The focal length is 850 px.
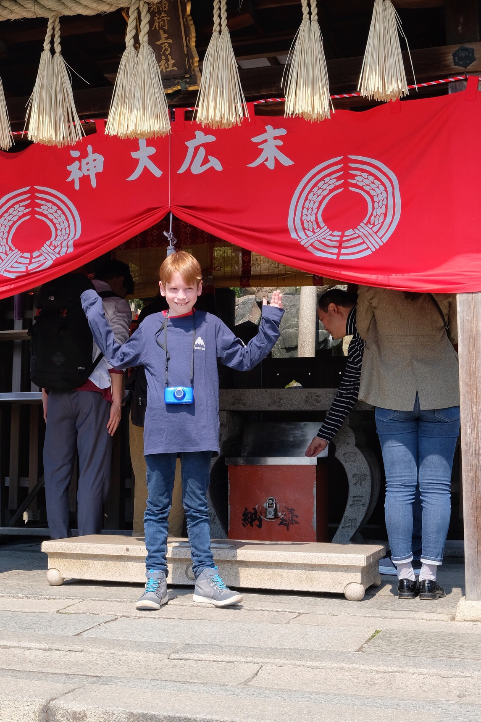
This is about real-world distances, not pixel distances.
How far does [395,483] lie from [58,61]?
126 inches

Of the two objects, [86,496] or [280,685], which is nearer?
[280,685]

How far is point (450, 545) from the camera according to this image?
21.3 ft

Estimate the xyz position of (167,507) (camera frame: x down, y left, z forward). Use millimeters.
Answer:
(826, 414, 4782)

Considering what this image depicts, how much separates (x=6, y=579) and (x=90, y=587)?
0.70m

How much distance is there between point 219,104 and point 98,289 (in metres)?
1.96

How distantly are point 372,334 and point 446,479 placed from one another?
959 millimetres

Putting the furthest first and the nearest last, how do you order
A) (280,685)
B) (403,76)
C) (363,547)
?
(363,547)
(403,76)
(280,685)

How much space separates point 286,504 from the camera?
20.8ft

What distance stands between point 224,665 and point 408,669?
0.74m

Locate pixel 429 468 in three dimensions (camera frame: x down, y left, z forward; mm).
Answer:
(615, -1083, 4907)

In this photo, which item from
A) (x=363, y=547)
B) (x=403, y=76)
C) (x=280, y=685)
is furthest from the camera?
(x=363, y=547)

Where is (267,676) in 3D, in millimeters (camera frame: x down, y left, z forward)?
(1240, -107, 3340)

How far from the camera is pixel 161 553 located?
15.7ft

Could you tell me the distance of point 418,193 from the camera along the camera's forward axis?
465 cm

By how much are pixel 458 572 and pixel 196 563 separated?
2.07 meters

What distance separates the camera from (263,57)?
5.88m

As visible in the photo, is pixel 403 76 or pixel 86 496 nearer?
pixel 403 76

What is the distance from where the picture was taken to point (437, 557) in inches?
191

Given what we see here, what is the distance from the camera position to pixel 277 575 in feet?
16.3

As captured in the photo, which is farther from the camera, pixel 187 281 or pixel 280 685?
pixel 187 281

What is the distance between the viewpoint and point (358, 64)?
5.04 meters

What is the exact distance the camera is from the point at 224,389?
22.8 feet
